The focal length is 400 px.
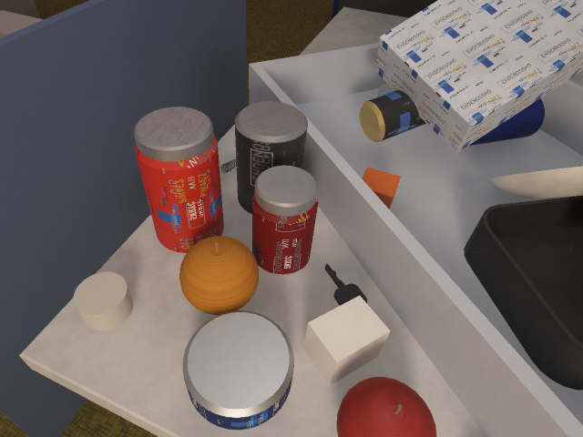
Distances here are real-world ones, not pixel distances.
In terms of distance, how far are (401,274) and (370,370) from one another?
8.6 centimetres

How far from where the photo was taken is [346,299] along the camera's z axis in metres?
0.384

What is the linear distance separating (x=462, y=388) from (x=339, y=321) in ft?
0.354

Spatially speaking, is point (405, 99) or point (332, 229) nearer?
point (332, 229)

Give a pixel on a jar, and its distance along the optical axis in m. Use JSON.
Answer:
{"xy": [283, 218], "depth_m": 0.345}

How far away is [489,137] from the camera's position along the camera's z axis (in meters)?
0.545

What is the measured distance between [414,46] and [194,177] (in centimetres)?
30.4

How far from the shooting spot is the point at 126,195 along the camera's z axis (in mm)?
835

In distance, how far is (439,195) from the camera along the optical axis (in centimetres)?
50.1

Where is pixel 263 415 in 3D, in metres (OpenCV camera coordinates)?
(-0.020, 0.142, 0.289)

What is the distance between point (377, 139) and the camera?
51.1 cm

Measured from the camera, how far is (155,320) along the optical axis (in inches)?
14.06

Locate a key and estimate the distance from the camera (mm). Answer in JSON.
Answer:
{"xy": [343, 289], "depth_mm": 392}

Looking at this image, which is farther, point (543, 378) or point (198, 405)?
point (543, 378)

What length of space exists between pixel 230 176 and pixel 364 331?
27.2 cm

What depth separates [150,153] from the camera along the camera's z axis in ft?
1.066

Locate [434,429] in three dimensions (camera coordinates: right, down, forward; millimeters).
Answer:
(93, 138, 268)

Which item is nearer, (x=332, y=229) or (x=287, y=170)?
(x=287, y=170)

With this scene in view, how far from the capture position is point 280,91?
0.514 m

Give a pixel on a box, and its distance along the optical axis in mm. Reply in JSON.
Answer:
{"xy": [490, 58], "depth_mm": 453}
